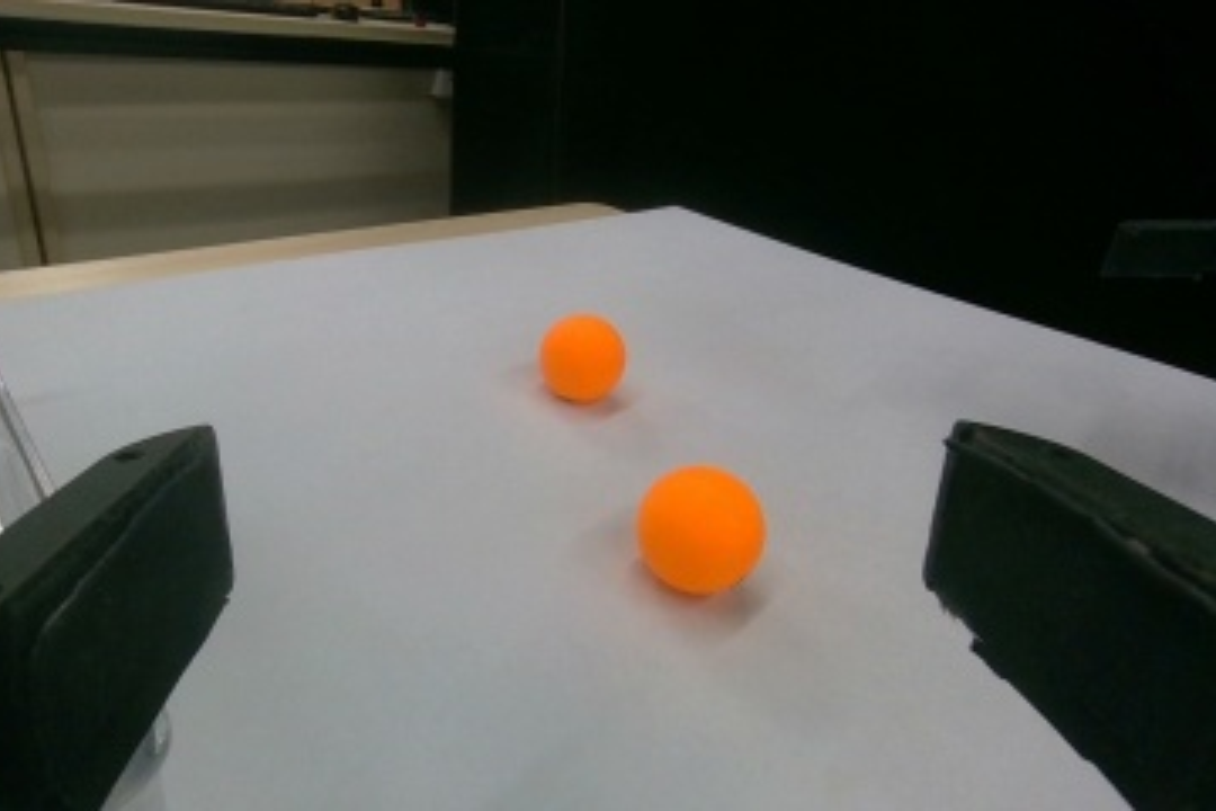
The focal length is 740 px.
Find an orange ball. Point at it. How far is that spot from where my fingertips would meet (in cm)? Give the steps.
Where the fingertips would meet: at (566, 454), depth ≈ 11.4 cm
Orange ball: at (700, 515), depth ≈ 21.9 cm
Ahead = object depth − fingertip depth = 21.9 − 11.4 = 10.5 cm
Right of the fingertips ≈ 4.9 cm
Down from the fingertips ≈ 2.5 cm
Straight-line distance = √(ahead² + right² + down²) = √(10.5² + 4.9² + 2.5²) = 11.9 cm
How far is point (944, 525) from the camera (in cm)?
8.1
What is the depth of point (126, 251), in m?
1.474
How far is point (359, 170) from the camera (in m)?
1.743
